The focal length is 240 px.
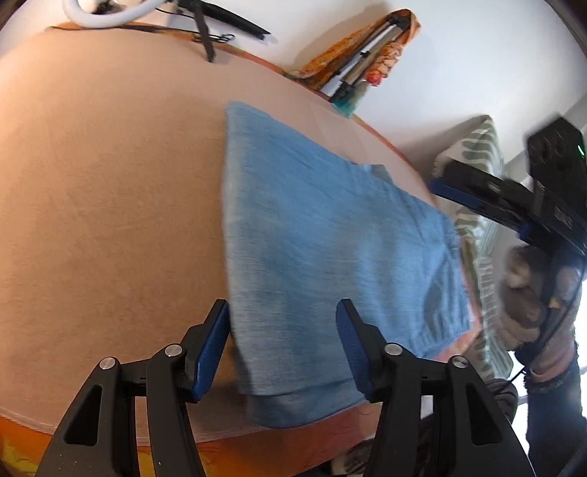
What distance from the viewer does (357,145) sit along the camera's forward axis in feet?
1.412

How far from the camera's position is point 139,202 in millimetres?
121

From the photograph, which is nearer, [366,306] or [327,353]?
[327,353]

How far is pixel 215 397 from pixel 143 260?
8.3 centimetres

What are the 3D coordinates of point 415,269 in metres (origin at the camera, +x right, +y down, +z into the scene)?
(0.148, 0.036, 0.260)

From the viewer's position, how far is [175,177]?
14.6cm

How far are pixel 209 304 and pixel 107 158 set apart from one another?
0.397 ft

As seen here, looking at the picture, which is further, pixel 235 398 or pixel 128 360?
pixel 235 398

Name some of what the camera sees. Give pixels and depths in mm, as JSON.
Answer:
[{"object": "green-and-white patterned pillow", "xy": [471, 225], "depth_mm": 646}, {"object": "light blue denim pants", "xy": [327, 249], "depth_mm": 183}, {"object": "peach bed sheet", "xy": [96, 179], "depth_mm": 107}]

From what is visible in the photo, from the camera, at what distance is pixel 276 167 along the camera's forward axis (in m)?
0.181

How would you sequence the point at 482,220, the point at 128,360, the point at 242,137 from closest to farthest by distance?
1. the point at 128,360
2. the point at 242,137
3. the point at 482,220

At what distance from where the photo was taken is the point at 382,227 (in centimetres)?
25.4

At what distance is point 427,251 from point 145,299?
1.116 feet

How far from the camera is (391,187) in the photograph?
0.321 meters

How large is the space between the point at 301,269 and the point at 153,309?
9.4 cm

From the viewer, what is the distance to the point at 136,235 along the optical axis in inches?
4.41

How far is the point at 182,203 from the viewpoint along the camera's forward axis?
141 millimetres

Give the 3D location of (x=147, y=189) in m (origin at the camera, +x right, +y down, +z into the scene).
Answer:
(-0.093, -0.032, 0.129)
